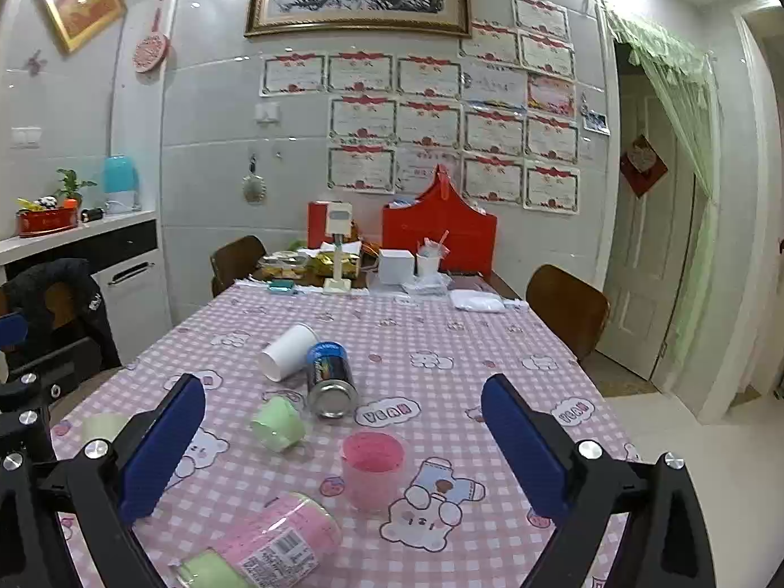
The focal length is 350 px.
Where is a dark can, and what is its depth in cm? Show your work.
Pixel: (332, 391)
Edges: (307, 381), (352, 379)
Apparent size = sqrt((352 - 307)^2 + (381 - 379)^2) = 45 px
Real size ≈ 5.9 cm
Distance from the camera = focal length * real size / apparent size = 350 * 5.9 / 45 = 45.9 cm
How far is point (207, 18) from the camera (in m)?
1.23
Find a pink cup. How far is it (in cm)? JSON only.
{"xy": [372, 458], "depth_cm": 32.1}
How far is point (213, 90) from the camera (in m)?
1.33
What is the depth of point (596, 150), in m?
1.15
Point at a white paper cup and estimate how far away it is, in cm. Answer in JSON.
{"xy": [282, 359], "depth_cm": 51.0}
